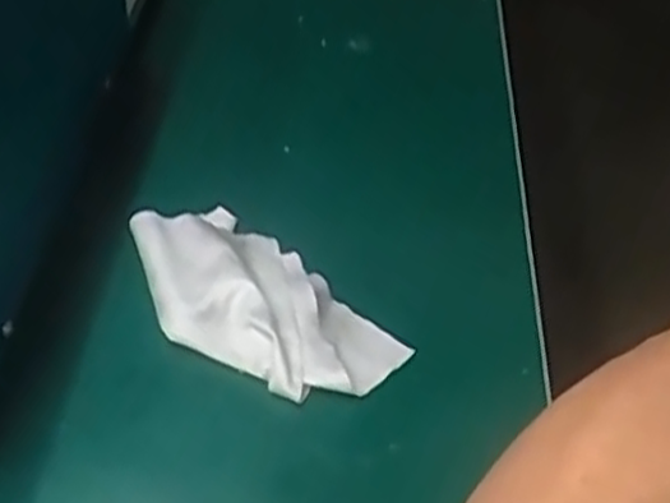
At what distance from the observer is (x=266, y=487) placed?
355 millimetres

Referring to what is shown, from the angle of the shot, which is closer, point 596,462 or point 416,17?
point 596,462

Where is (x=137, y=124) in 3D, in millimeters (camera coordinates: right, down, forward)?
(-105, -67, 502)

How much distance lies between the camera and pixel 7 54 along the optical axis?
48.3cm

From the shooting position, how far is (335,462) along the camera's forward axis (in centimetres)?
36.3

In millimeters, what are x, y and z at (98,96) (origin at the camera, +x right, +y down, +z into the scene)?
(-122, -80, 487)

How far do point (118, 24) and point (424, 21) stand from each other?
18.4cm

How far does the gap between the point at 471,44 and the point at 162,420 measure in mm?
291

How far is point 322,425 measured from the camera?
0.372 m

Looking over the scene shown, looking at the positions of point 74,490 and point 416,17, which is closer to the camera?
point 74,490

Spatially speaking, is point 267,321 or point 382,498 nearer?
point 382,498

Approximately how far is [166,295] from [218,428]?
0.065 meters

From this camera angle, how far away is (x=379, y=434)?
0.371 meters

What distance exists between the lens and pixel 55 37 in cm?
48.1

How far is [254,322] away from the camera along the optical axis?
39.0 centimetres

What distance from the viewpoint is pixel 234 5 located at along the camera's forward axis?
637 millimetres

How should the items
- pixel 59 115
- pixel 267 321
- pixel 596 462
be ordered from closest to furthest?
pixel 596 462 → pixel 267 321 → pixel 59 115

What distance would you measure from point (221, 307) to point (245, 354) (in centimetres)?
2.3

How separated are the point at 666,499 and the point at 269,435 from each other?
152 mm

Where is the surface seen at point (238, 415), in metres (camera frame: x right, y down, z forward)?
(-0.038, 0.065, 0.374)

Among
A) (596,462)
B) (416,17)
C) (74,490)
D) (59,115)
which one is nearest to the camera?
(596,462)

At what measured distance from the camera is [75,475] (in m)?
0.353

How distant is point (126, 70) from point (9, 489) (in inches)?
9.84
